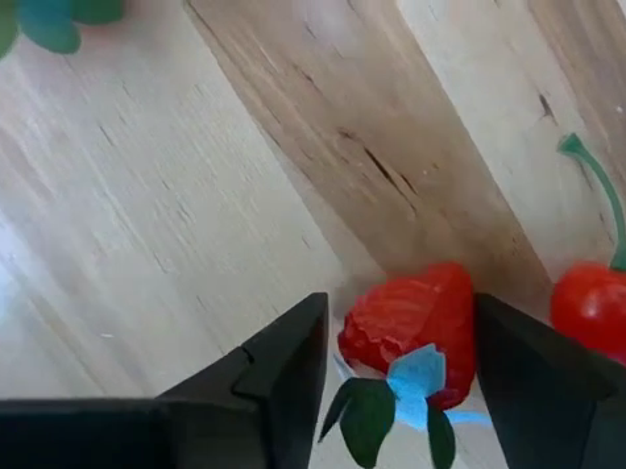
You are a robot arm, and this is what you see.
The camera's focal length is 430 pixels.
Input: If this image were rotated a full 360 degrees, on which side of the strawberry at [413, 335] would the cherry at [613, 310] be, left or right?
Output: right
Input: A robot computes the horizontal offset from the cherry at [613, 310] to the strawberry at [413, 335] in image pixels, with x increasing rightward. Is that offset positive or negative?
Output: negative
